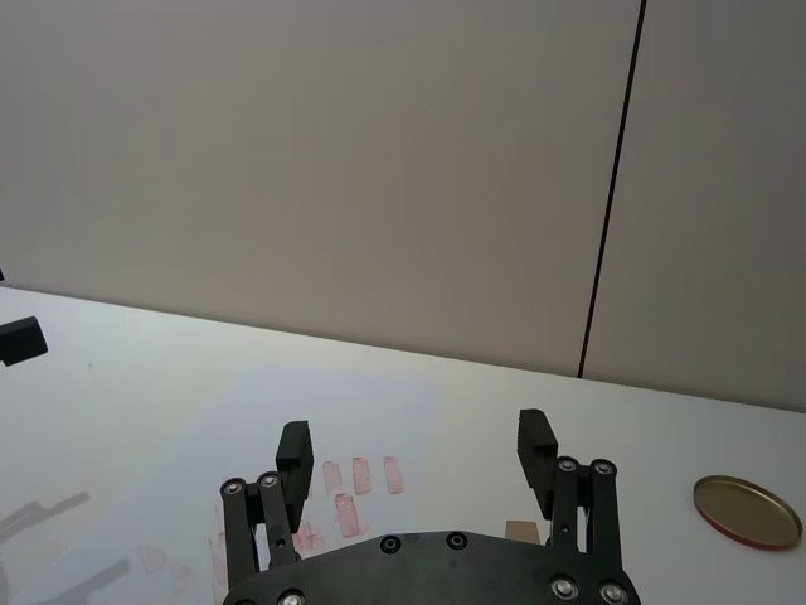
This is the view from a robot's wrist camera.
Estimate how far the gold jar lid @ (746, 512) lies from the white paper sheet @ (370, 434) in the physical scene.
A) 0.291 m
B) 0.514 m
A
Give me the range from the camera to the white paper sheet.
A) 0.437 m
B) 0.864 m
A
